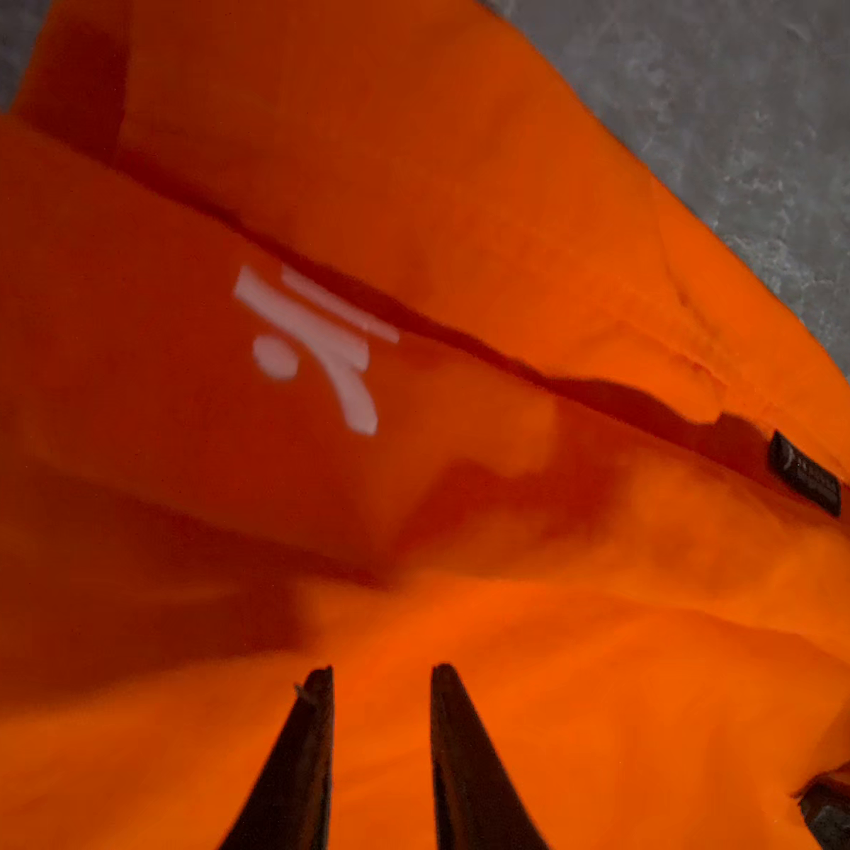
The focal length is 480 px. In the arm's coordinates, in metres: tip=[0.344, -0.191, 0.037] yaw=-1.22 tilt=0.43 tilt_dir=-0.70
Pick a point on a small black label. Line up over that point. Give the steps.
Small black label: at (804, 482)
Where the gripper would land: (346, 630)
Error right in the picture ~ 0.160 m
Error up in the picture ~ 0.014 m
Picture right, in the arm's axes = (cos(yaw), sin(yaw)) = (cos(-1.22), sin(-1.22)) = (0.344, -0.939)
Picture up, in the arm's axes = (-sin(yaw), cos(yaw)) = (0.939, 0.344)
Move = error right * picture right + error up * picture up = 0.160 * (0.344, -0.939) + 0.014 * (0.939, 0.344) = (0.068, -0.145) m
Target = tip + move = (0.344, -0.191) + (0.068, -0.145) = (0.412, -0.336) m
Distance to move = sqrt(0.068**2 + (-0.145)**2) = 0.160 m
Already lined up (within 0.02 m)? 0.160 >= 0.02, so no
